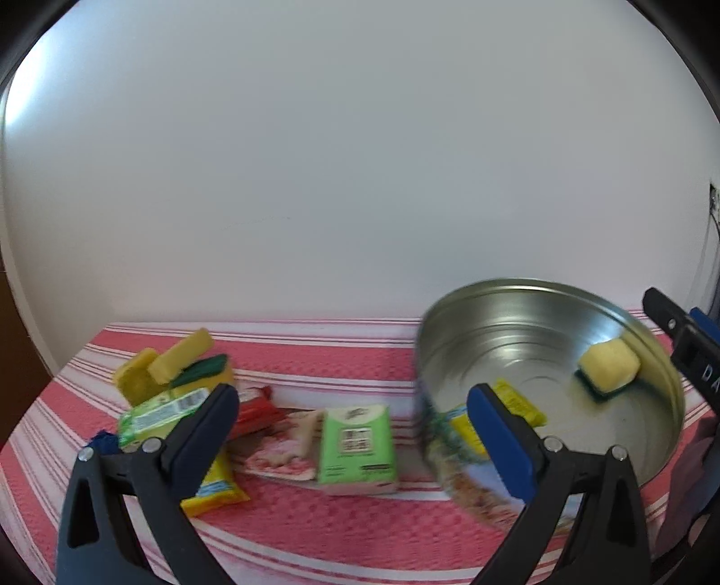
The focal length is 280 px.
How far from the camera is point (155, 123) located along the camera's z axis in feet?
0.794

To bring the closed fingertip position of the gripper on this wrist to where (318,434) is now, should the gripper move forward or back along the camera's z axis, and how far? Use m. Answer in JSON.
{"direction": "forward", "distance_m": 0.059}

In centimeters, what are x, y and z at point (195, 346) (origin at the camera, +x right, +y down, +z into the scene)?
(-15.1, 3.4, 22.7)

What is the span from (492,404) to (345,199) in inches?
10.31

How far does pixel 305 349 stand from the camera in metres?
0.311

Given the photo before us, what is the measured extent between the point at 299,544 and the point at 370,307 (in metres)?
0.280

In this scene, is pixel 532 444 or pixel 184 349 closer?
pixel 532 444

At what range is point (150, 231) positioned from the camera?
33.4cm

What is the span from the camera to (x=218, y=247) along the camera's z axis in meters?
0.336

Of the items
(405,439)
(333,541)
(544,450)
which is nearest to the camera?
(544,450)

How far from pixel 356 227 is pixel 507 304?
190 millimetres

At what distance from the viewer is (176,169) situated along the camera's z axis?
0.281 metres

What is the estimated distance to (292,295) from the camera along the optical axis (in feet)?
1.182

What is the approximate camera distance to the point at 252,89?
0.731 feet

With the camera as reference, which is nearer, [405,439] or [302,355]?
[405,439]

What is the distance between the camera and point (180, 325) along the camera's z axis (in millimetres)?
383

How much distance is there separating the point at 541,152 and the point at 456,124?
10.5cm

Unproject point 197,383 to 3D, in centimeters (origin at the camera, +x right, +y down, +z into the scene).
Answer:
(-13.9, 6.4, 20.9)

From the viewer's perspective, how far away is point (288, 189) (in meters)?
0.288

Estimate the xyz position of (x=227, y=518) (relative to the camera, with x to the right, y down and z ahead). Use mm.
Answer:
(-91, 147, 138)

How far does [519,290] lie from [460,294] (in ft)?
0.269

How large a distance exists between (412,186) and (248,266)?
0.230 metres

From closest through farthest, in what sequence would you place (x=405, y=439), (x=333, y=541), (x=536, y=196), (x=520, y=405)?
1. (x=333, y=541)
2. (x=520, y=405)
3. (x=405, y=439)
4. (x=536, y=196)

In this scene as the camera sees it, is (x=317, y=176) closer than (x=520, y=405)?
No

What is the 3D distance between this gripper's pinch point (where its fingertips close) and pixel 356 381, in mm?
135

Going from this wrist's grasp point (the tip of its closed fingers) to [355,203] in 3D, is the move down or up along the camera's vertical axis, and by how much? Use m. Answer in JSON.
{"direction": "up", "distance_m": 0.153}

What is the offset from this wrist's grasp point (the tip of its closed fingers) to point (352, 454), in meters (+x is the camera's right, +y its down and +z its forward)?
(-0.002, 0.054, 0.023)
